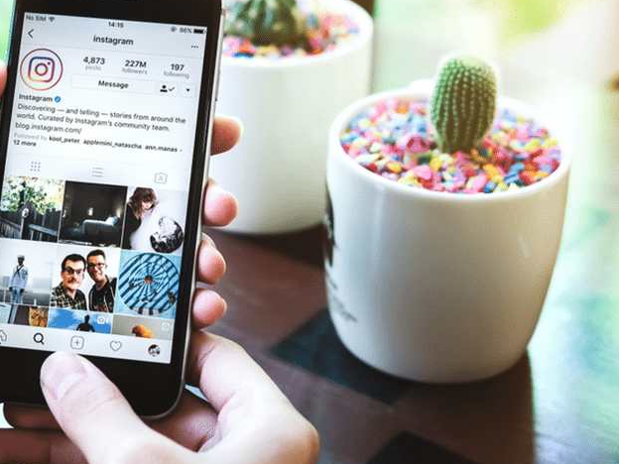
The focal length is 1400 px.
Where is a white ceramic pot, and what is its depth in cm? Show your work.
Position in the image: (437, 265)
Endpoints: (334, 233), (543, 298)
Apparent size = √((543 - 334)² + (298 - 233)²) = 219 px
Physical size ≈ 7.3 cm
Distance = focal length × physical size / apparent size = 1400 × 7.3 / 219 = 46.7 cm
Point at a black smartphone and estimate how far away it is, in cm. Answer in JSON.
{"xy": [98, 182], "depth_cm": 46.2}
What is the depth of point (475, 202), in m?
0.447
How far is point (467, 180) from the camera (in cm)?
46.8
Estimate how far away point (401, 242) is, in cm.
45.7
